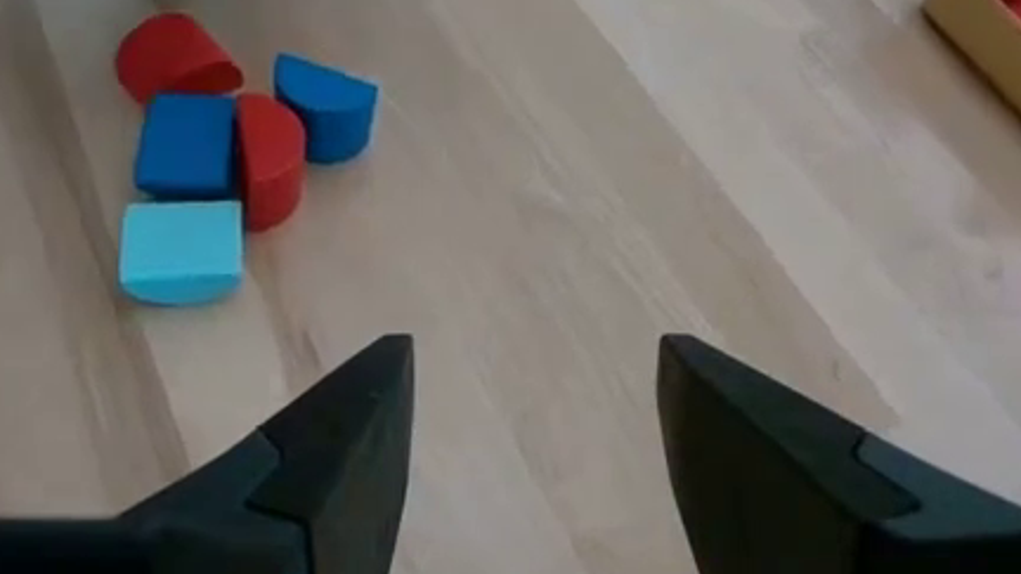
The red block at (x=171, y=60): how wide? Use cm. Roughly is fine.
4 cm
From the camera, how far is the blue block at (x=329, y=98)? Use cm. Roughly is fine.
27 cm
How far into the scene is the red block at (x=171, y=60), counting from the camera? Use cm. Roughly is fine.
28 cm
